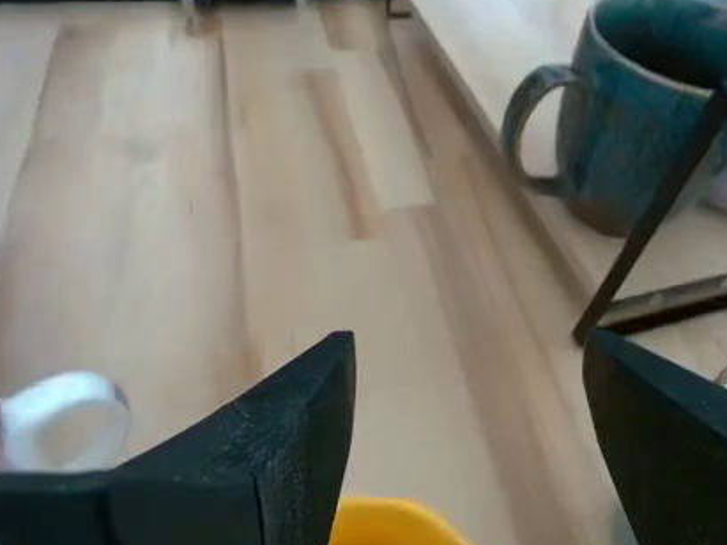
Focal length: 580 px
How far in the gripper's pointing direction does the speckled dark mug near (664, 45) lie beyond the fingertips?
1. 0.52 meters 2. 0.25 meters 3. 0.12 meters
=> 2
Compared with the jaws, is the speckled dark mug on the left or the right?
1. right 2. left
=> 1
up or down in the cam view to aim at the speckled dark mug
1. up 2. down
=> 1
